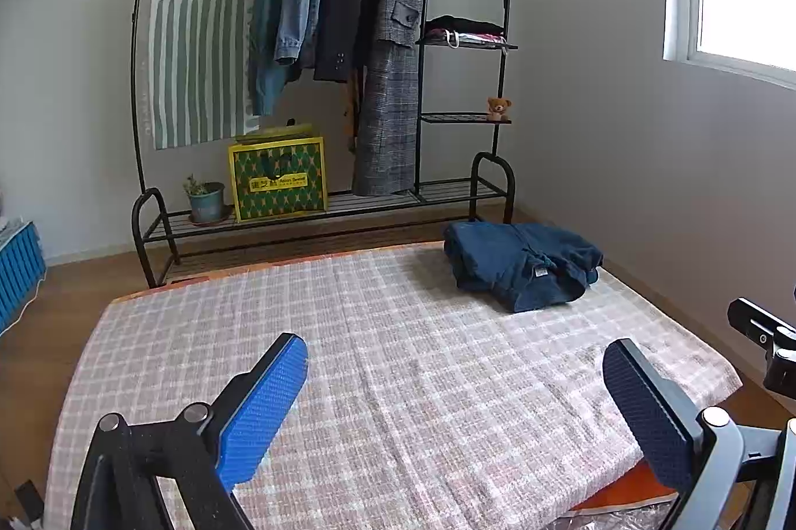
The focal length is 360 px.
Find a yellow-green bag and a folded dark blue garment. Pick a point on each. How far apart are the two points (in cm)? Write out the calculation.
Yellow-green bag: at (277, 179), depth ~ 106.5 cm
Folded dark blue garment: at (523, 266), depth ~ 66.2 cm
Difference across the image ~ 75.1 cm
Depth difference = 106.5 - 66.2 = 40.3 cm
Straight-line distance = sqrt(difference across the image**2 + depth difference**2) = sqrt(75.1**2 + 40.3**2) = 85.2 cm
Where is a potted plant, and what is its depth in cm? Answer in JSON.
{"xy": [206, 202], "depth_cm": 99.1}
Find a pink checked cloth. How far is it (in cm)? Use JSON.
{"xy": [364, 364], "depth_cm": 48.3}
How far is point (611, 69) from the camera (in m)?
1.21
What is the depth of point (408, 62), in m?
1.00
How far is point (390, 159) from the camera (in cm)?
110.8
